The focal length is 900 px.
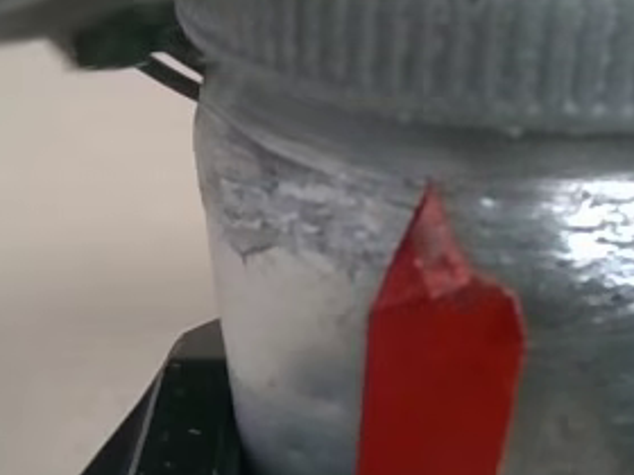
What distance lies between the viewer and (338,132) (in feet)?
0.181

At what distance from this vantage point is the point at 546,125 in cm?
5.1

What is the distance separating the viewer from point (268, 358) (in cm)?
6.2

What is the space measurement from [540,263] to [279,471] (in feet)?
0.084

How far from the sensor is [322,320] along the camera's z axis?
0.058 m

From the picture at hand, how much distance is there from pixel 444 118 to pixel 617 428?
0.023 m

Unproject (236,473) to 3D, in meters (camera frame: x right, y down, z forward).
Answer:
(-0.006, 0.018, 0.068)

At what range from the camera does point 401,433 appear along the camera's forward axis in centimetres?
5.6

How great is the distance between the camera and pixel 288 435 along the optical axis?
63 mm

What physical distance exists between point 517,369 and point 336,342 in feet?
0.039

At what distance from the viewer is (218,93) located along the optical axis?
0.062m

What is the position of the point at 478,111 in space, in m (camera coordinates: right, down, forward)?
(0.009, -0.007, 0.051)

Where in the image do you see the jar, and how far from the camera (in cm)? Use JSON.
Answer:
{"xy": [476, 417], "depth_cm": 5.5}

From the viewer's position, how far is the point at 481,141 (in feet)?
0.173
